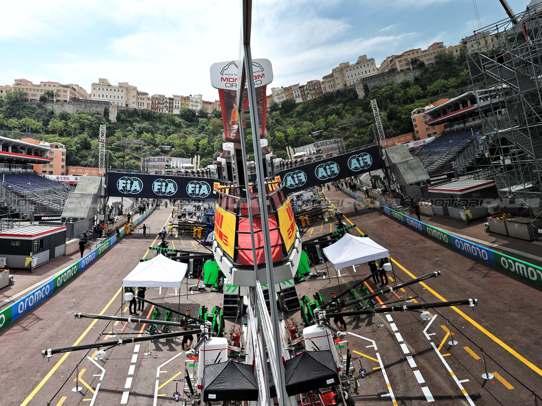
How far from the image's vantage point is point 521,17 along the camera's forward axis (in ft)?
60.3

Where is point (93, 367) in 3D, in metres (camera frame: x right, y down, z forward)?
(-5.99, 5.54, 9.96)

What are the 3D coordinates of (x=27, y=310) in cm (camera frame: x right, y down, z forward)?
(-1178, 521, 1429)

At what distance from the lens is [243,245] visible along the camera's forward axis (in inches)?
375

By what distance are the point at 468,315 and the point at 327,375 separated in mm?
8333

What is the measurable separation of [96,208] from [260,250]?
92.7 feet

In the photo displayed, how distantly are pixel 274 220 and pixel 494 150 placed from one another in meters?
30.6

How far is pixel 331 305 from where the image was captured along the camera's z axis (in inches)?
425

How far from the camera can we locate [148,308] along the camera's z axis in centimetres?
1497

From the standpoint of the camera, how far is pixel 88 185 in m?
30.3

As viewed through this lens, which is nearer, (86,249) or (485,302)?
(485,302)

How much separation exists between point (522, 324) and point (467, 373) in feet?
11.8

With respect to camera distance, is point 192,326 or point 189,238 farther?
point 189,238

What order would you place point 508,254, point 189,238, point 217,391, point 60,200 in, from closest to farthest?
point 217,391
point 508,254
point 189,238
point 60,200

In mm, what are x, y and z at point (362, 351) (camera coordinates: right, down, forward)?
(3047, 4930, 9839)

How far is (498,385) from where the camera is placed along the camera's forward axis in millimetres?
7528

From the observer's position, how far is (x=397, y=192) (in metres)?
34.7

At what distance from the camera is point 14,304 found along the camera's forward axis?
13.3m

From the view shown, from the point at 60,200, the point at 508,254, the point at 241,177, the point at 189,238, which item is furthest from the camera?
the point at 60,200

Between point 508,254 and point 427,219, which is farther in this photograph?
point 427,219

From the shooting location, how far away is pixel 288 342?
8.83 m

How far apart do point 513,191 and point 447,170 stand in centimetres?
2336

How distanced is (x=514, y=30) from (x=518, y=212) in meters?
12.3
